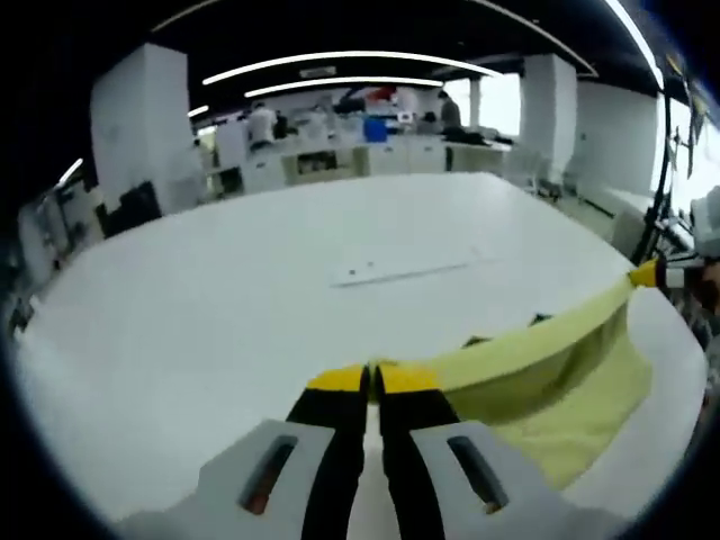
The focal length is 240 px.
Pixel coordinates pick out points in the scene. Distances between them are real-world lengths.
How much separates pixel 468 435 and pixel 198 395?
0.895 feet

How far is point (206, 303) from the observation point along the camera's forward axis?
315 mm

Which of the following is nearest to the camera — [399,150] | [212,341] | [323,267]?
[212,341]

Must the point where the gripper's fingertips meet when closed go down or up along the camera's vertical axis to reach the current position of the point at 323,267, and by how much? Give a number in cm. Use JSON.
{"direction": "up", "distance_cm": 4.7}

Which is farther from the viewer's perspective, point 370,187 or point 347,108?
point 347,108

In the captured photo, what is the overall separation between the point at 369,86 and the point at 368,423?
21.787ft

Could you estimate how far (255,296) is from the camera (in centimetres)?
32.9

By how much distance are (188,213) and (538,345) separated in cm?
104.3

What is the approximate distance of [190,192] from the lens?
195.4 centimetres

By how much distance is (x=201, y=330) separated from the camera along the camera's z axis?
0.879 feet

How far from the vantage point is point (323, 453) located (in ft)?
0.163

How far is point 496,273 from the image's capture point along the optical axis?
35.1 cm

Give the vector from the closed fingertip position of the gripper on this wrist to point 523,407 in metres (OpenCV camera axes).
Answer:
(0.143, 0.079, 0.030)

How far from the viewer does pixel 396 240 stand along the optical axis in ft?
1.475

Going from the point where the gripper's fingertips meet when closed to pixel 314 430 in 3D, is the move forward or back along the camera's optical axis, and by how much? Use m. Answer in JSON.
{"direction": "back", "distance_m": 0.064}

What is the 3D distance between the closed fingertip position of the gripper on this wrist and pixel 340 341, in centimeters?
14.4

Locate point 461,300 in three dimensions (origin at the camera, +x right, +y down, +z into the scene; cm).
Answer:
(12.6, 4.9, 30.6)

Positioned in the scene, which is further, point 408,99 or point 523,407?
point 408,99

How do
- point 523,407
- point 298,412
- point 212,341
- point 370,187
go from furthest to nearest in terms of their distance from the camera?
1. point 370,187
2. point 212,341
3. point 523,407
4. point 298,412

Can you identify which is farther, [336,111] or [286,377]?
[336,111]

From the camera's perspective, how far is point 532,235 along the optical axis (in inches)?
17.95

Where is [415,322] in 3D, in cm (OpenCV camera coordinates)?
(5.6, 6.9, 28.0)

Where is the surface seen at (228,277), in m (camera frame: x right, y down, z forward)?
(-0.248, 0.022, 0.372)

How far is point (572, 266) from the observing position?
0.353 meters

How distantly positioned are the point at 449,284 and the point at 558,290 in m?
0.197

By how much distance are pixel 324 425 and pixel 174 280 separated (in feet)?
1.587

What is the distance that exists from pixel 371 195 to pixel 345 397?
65.3cm
